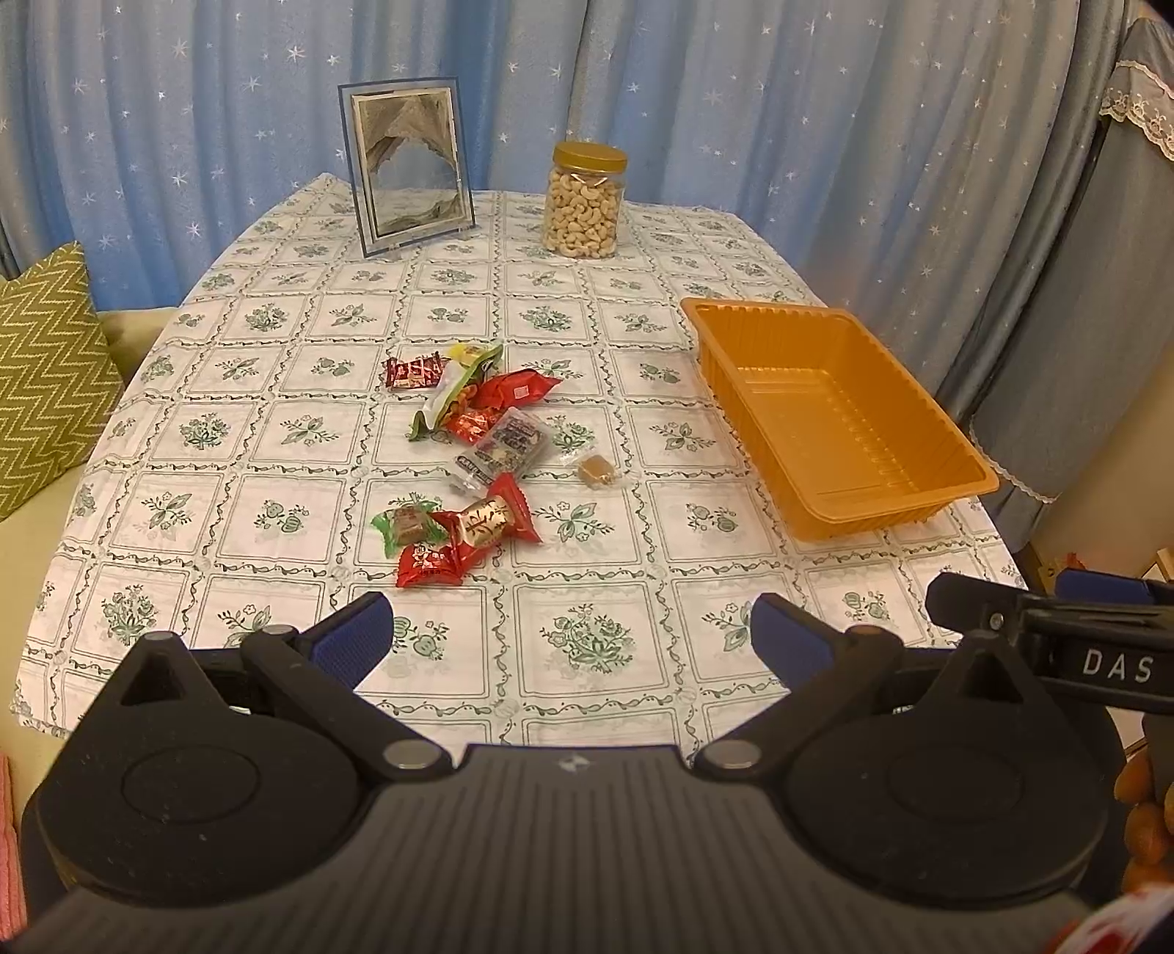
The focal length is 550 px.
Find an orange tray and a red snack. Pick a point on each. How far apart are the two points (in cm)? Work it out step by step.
Orange tray: pixel (850, 445), depth ≈ 46.1 cm
Red snack: pixel (515, 389), depth ≈ 42.0 cm
Gap in the image plane ≈ 30.3 cm
Depth gap = 46.1 − 42.0 = 4.1 cm
Total distance = √(gap in the image plane² + depth gap²) = √(30.3² + 4.1²) = 30.6 cm
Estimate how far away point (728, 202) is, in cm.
90.3
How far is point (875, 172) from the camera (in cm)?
84.4
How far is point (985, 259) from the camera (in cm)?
99.1
